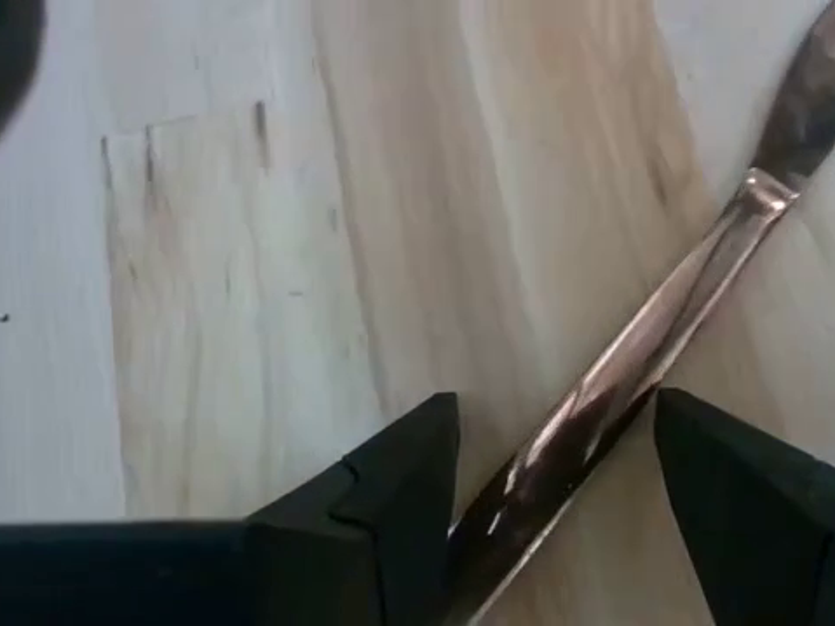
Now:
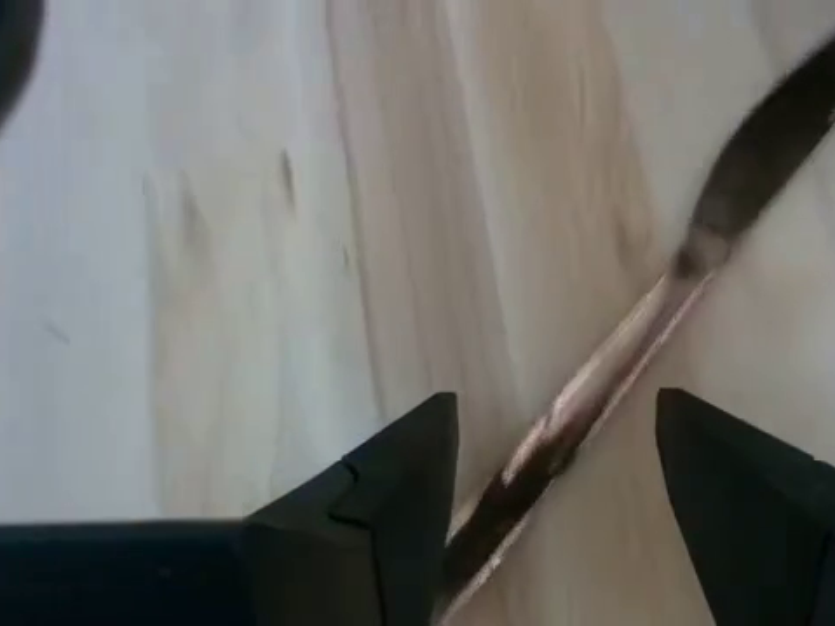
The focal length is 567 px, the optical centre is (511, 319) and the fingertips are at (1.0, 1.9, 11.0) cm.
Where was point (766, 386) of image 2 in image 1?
out of view
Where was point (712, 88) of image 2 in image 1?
out of view
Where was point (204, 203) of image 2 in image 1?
[168, 160]
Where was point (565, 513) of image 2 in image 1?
[606, 503]
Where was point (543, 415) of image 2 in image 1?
[571, 392]
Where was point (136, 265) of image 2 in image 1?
[92, 236]
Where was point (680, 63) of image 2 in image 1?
out of view
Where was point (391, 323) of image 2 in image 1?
[389, 293]
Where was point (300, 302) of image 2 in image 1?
[282, 273]
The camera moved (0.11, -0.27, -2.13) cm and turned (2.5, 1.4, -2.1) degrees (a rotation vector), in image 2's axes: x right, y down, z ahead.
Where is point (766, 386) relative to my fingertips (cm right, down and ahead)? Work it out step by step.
Match in image 1: out of view, so can't triangulate
Depth by eye ≈ 13.3 cm
Right of the camera = (x - centre x) * depth / focal length = (766 - 511) * 13.3 / 567 = 6.0 cm
Down from the camera = (y - centre y) * depth / focal length = (386 - 319) * 13.3 / 567 = 1.6 cm
From the fingertips = (right, down, depth) - fingertips = (6.0, 1.6, 13.3) - (1.0, 1.9, 11.0) = (5.0, -0.3, 2.3) cm
Would the fingertips close on that exact spot? no
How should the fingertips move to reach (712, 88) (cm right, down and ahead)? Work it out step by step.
Match in image 1: out of view, so can't triangulate
Depth by eye ≈ 15.1 cm
Right of the camera = (x - centre x) * depth / focal length = (712 - 511) * 15.1 / 567 = 5.4 cm
Down from the camera = (y - centre y) * depth / focal length = (88 - 319) * 15.1 / 567 = -6.2 cm
From the fingertips = (right, down, depth) - fingertips = (5.4, -6.2, 15.1) - (1.0, 1.9, 11.0) = (4.4, -8.1, 4.1) cm
Would the fingertips close on that exact spot? no
